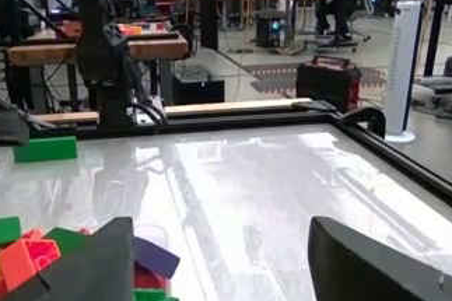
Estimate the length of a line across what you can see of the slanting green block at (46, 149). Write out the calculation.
Real span: about 9.1 cm
Opposite edges: (14, 152), (76, 147)
Span in pixels = sqrt((76 - 14)^2 + (152 - 147)^2) = 62 px
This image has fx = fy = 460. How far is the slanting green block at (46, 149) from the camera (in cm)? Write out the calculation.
Distance = focal length * real span / span in pixels = 460 * 9.1 / 62 = 67.5 cm
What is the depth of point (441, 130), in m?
3.19
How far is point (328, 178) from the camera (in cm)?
57.8
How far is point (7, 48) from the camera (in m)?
2.03
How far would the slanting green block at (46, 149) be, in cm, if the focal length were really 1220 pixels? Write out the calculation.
Distance = focal length * real span / span in pixels = 1220 * 9.1 / 62 = 179.1 cm
